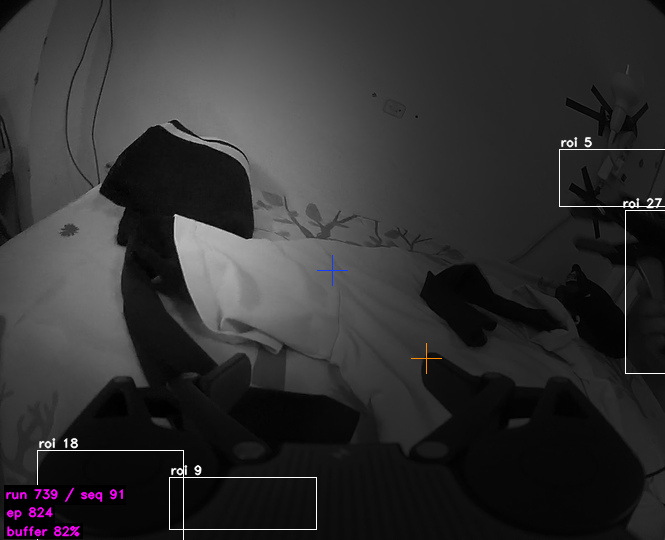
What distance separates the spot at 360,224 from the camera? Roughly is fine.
Along the camera's viewing axis, the spot at 360,224 is 544 mm out.
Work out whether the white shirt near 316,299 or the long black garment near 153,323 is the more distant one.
When the white shirt near 316,299 and the long black garment near 153,323 are compared by camera distance, the farther is the white shirt.
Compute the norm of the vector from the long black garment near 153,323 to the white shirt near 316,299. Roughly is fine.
The white shirt near 316,299 lies at a distance from the long black garment near 153,323 of about 139 mm.
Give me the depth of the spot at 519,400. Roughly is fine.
From the viewpoint of this photo, the spot at 519,400 is 80 mm away.
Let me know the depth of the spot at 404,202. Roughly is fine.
The distance between the lens and the spot at 404,202 is 538 mm.
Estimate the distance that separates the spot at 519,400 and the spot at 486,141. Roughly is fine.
The spot at 486,141 lies at a distance from the spot at 519,400 of about 533 mm.
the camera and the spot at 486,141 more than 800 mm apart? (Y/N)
N
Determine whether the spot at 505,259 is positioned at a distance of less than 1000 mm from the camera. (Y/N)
Y
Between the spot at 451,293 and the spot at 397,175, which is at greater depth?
Given the spot at 451,293 and the spot at 397,175, the farther one from the lens is the spot at 397,175.
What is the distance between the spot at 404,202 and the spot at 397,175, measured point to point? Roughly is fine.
Taking depth into account, the spot at 404,202 and the spot at 397,175 are 53 mm apart.
